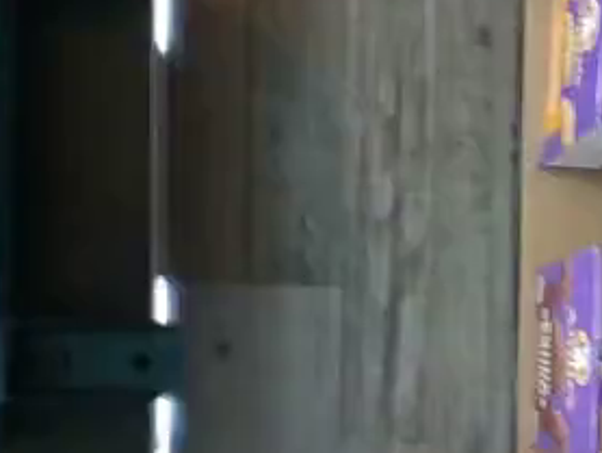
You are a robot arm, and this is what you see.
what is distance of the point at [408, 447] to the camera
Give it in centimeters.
105.7 cm.
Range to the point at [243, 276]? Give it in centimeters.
107.1 cm.
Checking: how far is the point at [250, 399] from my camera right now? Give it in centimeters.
106.1 cm.
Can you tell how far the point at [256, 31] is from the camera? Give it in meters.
1.093 m.
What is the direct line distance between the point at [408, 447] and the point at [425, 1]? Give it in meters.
0.370 m.
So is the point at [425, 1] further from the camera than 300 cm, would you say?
No.
